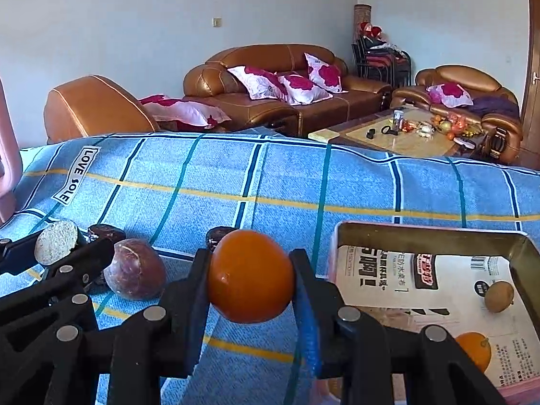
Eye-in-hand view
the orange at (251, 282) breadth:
1.2 inches
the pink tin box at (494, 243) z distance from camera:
7.9 inches
